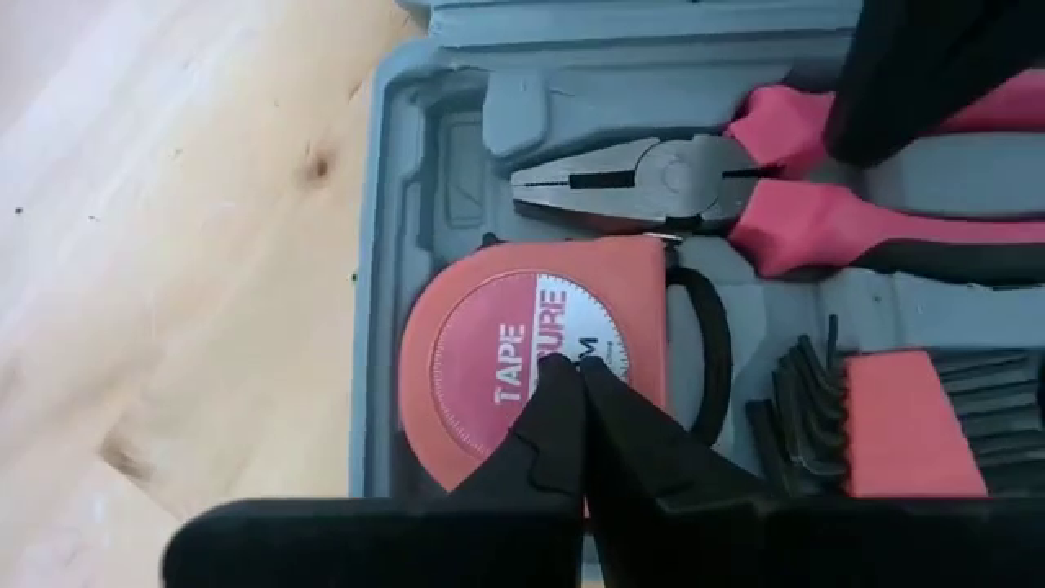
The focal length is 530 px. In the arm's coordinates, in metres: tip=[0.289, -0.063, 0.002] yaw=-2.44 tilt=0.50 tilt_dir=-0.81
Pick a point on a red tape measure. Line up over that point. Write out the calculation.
Red tape measure: at (489, 353)
Where the gripper would land: (572, 391)
Gap right in the picture ≈ -0.017 m
Gap up in the picture ≈ 0.008 m
Picture right, in the arm's axes = (cos(yaw), sin(yaw)) = (cos(-2.44), sin(-2.44)) = (-0.764, -0.645)
Picture up, in the arm's axes = (-sin(yaw), cos(yaw)) = (0.645, -0.764)
Move = gap right * picture right + gap up * picture up = -0.017 * (-0.764, -0.645) + 0.008 * (0.645, -0.764) = (0.018, 0.005) m
Target = tip + move = (0.289, -0.063) + (0.018, 0.005) = (0.307, -0.058) m
Length of the move = sqrt(0.018^2 + 0.005^2) = 0.019 m
Lined up before the move (within 0.02 m)? 0.019 < 0.02, so yes
